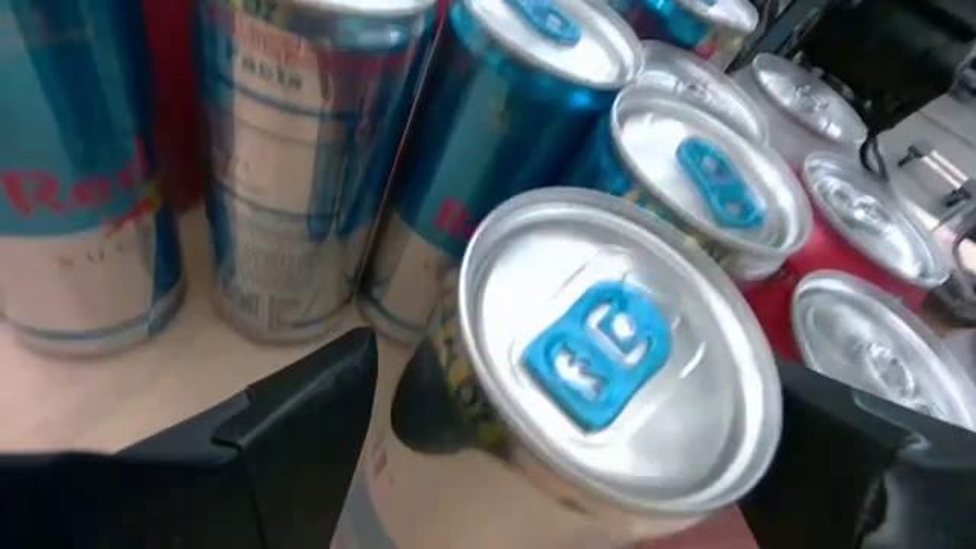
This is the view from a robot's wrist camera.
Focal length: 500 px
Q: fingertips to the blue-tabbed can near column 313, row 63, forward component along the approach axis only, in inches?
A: 0.4 in along the approach axis.
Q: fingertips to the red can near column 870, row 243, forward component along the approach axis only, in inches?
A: 1.6 in along the approach axis.
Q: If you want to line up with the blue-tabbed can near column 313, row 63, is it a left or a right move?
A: Easy: left.
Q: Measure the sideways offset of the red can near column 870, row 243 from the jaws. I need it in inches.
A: 4.0 in to the right, approximately.
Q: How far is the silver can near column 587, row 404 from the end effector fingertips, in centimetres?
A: About 4.5 cm from the silver can near column 587, row 404.
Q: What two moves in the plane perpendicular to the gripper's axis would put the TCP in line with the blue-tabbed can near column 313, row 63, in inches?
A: Shift 1.8 in to the left and 2.4 in up.
